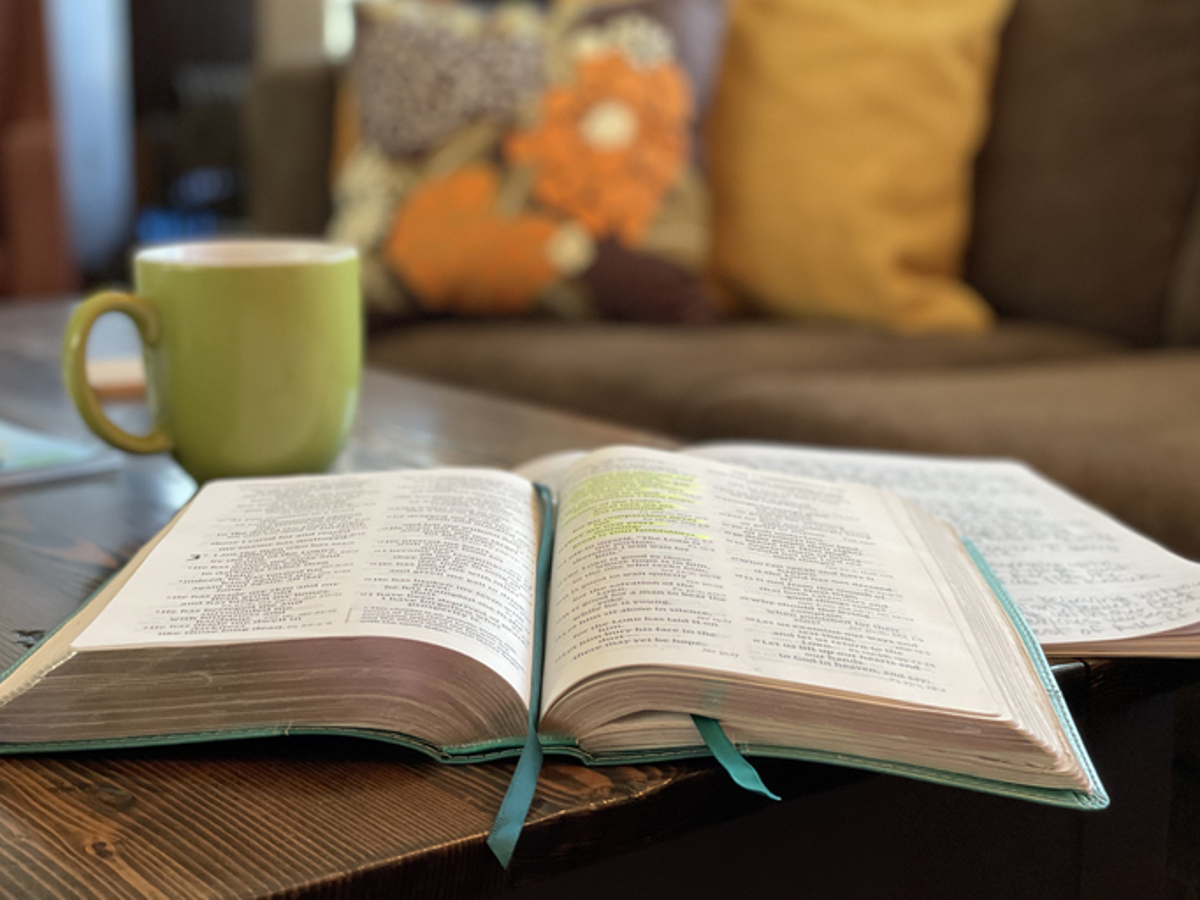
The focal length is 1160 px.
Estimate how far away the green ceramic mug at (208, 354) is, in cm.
68.6
